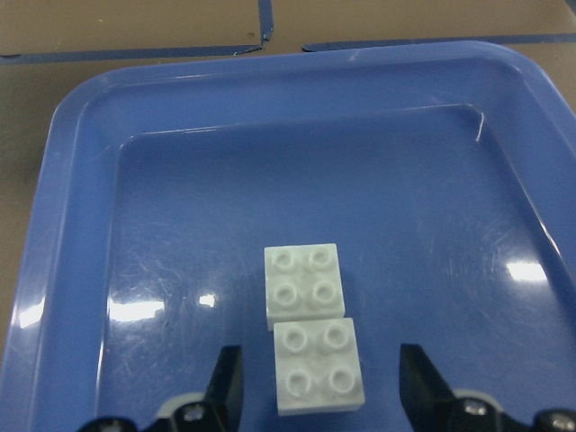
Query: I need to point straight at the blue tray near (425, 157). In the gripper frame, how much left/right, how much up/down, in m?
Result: The gripper should go 0.07 metres to the right and 0.08 metres up.
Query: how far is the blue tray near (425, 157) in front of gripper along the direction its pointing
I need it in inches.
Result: Still 4 inches.
